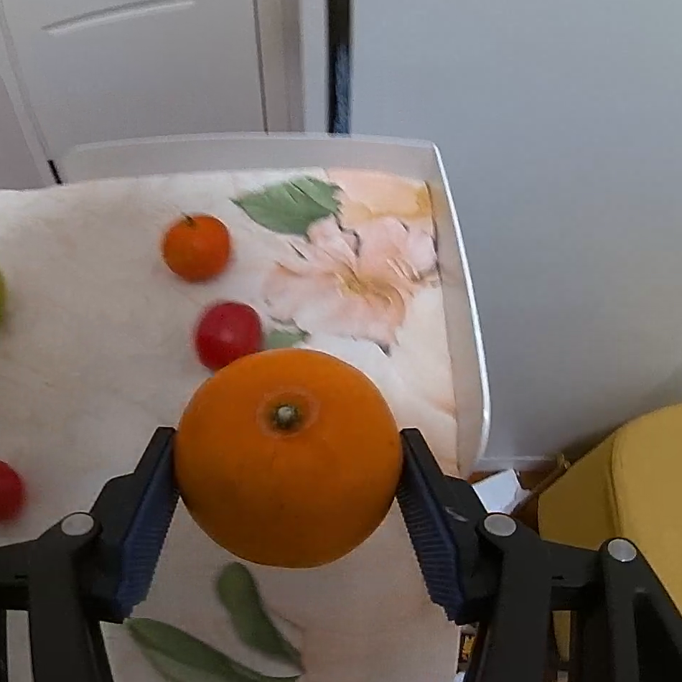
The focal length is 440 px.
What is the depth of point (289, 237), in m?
0.256
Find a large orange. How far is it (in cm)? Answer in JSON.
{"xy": [289, 457], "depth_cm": 8.9}
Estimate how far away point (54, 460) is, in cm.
17.2
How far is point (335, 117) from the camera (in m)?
0.324
